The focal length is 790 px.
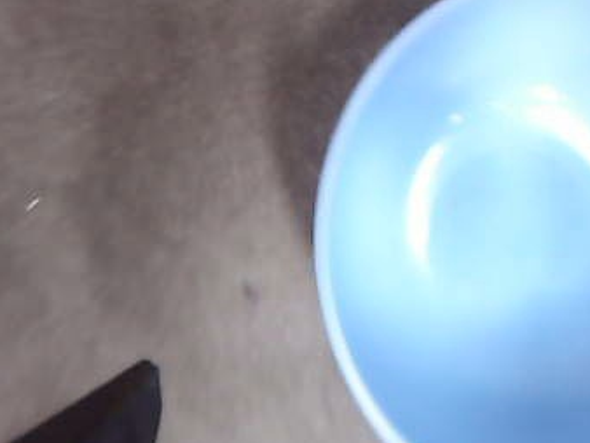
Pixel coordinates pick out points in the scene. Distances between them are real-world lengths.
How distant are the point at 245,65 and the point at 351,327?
3.54 inches

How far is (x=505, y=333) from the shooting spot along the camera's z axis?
22.7cm

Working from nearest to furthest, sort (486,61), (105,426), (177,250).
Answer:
(105,426)
(486,61)
(177,250)

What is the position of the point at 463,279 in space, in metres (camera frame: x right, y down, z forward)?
(0.049, 0.017, 0.228)

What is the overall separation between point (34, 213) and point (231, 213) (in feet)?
0.173

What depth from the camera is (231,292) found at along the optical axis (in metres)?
0.232

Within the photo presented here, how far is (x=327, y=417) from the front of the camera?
0.767 feet

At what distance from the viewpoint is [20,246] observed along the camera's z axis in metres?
0.227

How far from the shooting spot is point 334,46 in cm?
23.6

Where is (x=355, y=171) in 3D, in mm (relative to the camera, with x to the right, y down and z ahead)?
(15, -12, 195)

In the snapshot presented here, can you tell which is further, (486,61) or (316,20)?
(316,20)

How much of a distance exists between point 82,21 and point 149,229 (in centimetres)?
6.1

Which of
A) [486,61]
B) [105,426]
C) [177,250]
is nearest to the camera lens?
[105,426]

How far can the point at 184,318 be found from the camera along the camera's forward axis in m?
0.230

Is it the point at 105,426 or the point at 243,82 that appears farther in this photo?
the point at 243,82

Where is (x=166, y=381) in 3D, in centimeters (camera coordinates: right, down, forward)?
(-3.5, 4.4, 22.9)

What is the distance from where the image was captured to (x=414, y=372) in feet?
0.673

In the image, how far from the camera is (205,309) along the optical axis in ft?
0.757

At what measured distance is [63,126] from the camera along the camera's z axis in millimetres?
229

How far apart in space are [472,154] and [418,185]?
19 mm

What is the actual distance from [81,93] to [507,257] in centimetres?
13.1

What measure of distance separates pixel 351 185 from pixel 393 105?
0.078 ft
